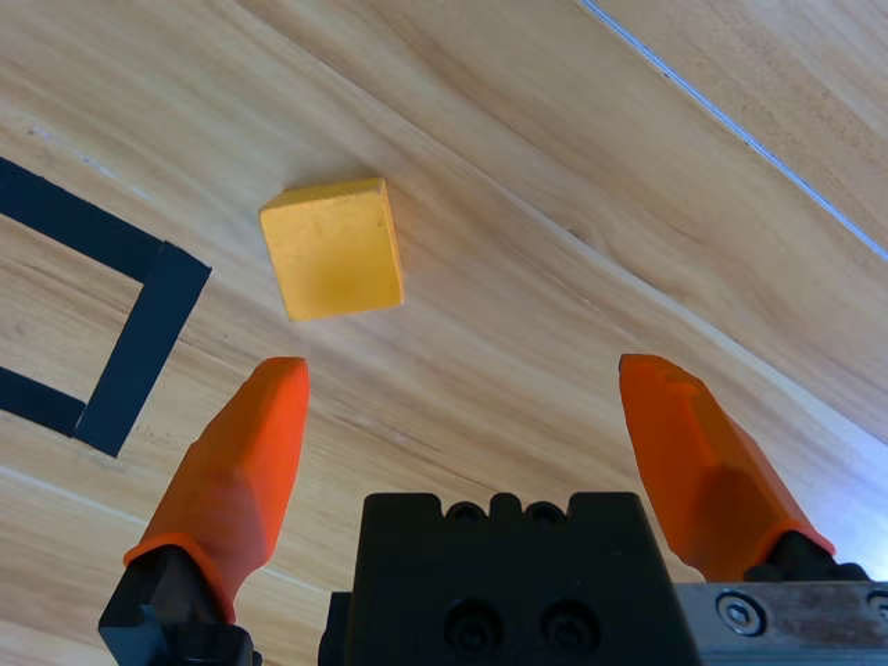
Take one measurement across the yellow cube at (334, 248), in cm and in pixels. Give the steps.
True size ≈ 4.0 cm
Opposite edges: (270, 259), (395, 239)
Apparent size = sqrt((395 - 270)^2 + (259 - 239)^2) = 127 px
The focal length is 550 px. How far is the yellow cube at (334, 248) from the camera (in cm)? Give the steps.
Depth = focal length * true size / apparent size = 550 * 4.0 / 127 = 17.3 cm
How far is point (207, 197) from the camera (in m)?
0.202
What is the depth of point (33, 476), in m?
0.241
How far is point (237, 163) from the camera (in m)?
0.198
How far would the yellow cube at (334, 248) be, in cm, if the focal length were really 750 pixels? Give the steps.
Depth = focal length * true size / apparent size = 750 * 4.0 / 127 = 23.6 cm
